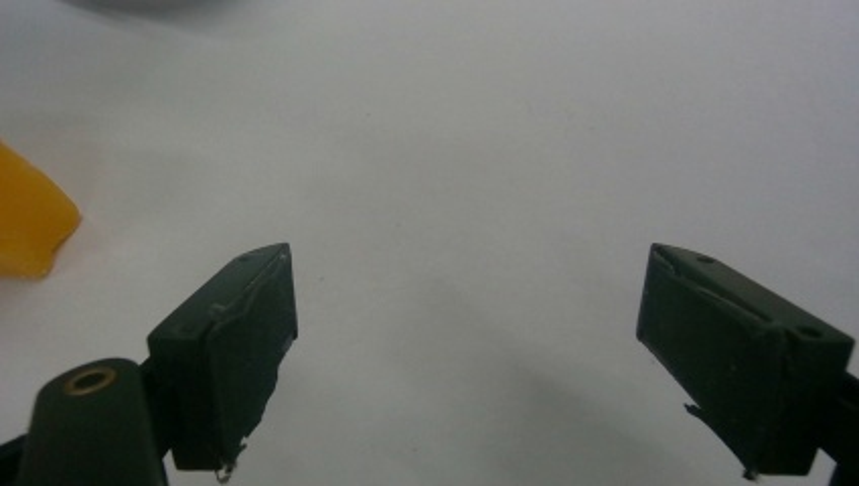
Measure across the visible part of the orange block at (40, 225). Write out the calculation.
Actual size ~ 3.5 cm
Edges: (40, 171), (40, 278)
Size in the image = 278 - 171 = 107 px
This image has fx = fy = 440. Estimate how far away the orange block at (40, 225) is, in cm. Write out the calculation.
Depth = focal length * actual size / size in the image = 440 * 3.5 / 107 = 14.4 cm
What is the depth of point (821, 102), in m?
0.187
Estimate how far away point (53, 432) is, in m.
0.051
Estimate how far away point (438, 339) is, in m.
0.133
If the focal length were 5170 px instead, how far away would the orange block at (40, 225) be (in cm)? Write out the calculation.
Depth = focal length * actual size / size in the image = 5170 * 3.5 / 107 = 169.1 cm
